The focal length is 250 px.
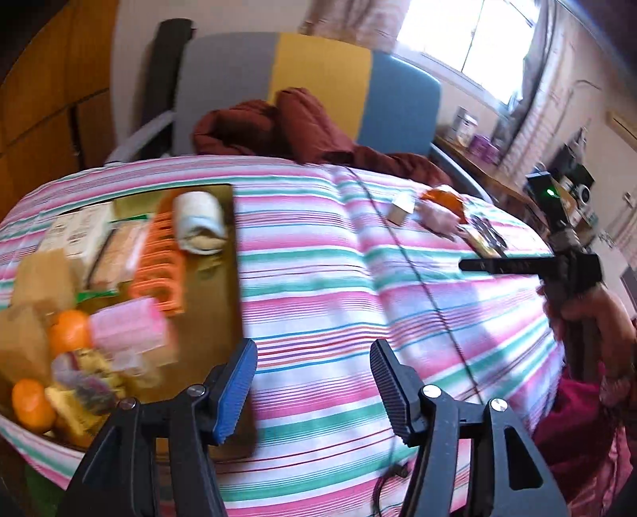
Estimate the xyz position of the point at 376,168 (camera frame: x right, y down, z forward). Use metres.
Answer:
(0.157, -0.272, 0.558)

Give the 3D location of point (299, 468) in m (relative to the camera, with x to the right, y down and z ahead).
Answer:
(-0.010, 0.136, 0.135)

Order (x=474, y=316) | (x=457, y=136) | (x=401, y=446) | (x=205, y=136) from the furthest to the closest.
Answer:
1. (x=457, y=136)
2. (x=205, y=136)
3. (x=474, y=316)
4. (x=401, y=446)

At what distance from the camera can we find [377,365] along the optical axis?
0.11m

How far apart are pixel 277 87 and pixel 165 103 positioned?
1.571 ft

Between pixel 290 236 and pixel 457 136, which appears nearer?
pixel 290 236

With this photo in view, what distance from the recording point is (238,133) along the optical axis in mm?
437

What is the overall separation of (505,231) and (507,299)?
313 mm

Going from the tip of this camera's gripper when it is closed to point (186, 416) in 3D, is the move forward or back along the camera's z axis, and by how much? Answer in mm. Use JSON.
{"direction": "back", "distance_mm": 71}

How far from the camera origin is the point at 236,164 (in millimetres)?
387

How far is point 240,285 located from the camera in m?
0.23

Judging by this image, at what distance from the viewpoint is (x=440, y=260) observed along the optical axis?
32.5cm

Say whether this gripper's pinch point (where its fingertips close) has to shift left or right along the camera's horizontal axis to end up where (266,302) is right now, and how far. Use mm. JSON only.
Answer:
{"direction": "left", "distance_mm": 44}

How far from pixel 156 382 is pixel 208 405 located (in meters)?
0.13

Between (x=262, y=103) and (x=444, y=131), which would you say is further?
(x=444, y=131)

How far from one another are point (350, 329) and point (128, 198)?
29.9cm

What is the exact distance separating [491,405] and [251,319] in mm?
190

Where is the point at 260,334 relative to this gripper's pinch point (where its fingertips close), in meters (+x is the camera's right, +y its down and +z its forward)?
(-0.045, 0.014, 0.072)

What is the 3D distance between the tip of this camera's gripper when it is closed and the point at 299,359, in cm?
7.2

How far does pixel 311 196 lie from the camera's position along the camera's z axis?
0.35 metres

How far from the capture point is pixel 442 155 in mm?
867

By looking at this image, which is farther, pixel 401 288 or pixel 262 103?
pixel 262 103

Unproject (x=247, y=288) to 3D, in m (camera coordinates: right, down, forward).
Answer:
(-0.064, 0.011, 0.230)

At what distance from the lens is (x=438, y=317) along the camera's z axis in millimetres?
251

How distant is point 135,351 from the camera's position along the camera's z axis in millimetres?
141

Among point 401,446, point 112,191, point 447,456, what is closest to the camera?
point 447,456

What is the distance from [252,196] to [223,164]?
0.12m
